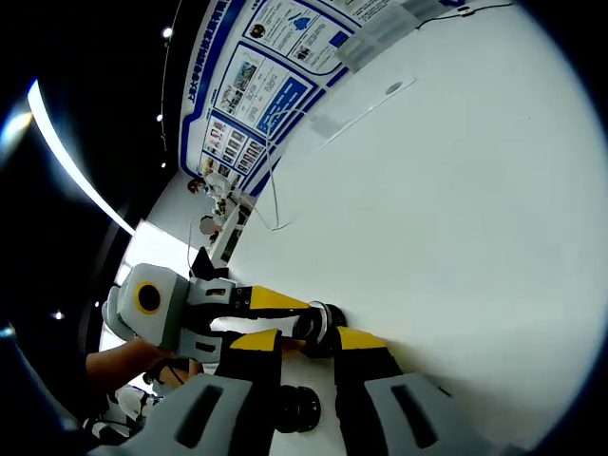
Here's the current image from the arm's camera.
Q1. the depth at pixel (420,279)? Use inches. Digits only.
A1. 4.0

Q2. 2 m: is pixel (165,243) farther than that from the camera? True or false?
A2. True.

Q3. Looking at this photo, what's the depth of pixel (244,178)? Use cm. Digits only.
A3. 339.4

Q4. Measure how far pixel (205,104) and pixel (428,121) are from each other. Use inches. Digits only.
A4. 117.1

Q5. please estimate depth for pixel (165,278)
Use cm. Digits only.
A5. 13.7

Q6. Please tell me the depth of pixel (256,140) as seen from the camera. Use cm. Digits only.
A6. 254.7

